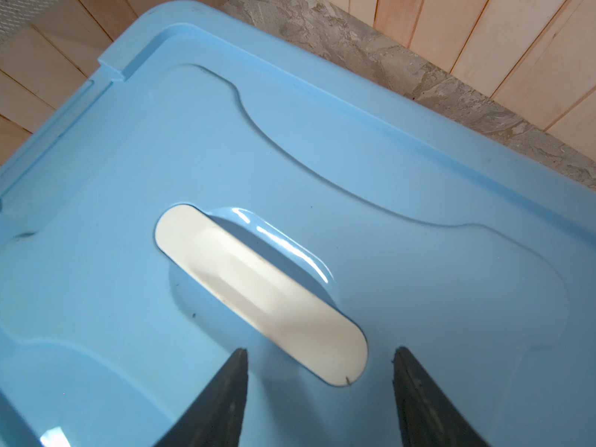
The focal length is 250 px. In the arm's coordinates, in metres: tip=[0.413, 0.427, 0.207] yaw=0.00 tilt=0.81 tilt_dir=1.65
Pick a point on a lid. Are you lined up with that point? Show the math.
Lid: pixel (477, 263)
Where the gripper would land, going straight down: (319, 357)
Offset right in the picture ≈ 0.071 m
Offset up in the picture ≈ 0.036 m
Picture right, in the arm's axes = (cos(yaw), sin(yaw)) = (cos(0.00), sin(0.00)) = (1.000, 0.000)
Picture up, in the arm's axes = (-sin(yaw), cos(yaw)) = (0.000, 1.000)
Move = offset right × picture right + offset up × picture up = 0.071 × (1.000, 0.000) + 0.036 × (0.000, 1.000) = (0.071, 0.036) m
New position = tip + move = (0.413, 0.427) + (0.071, 0.036) = (0.484, 0.463) m
Length of the move = √(0.071² + 0.036²) = 0.080 m
Lined up (within 0.02 m)? 0.080 ≥ 0.02, so no
